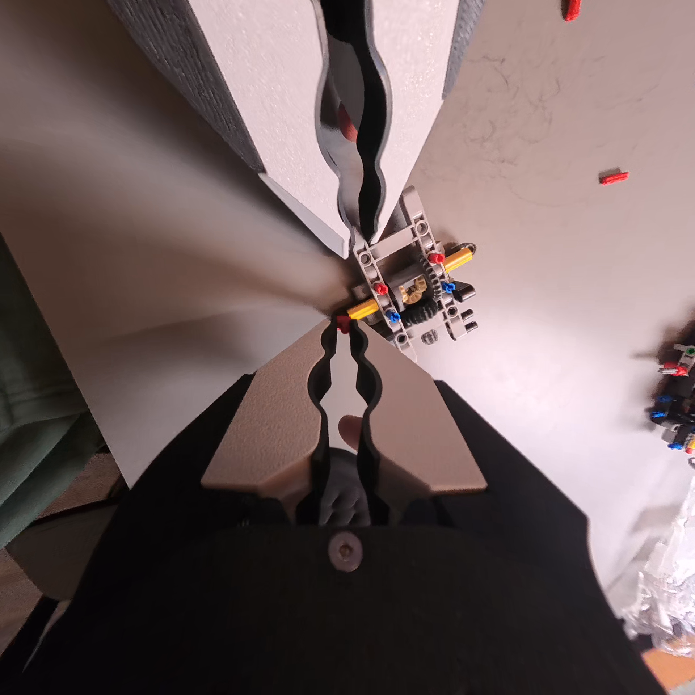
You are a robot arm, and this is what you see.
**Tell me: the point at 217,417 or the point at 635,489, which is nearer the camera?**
The point at 217,417

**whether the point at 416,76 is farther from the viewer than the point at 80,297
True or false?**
False

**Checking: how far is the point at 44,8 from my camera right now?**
About 106 mm

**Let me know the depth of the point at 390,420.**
About 79 mm

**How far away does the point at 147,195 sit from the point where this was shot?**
About 131 mm

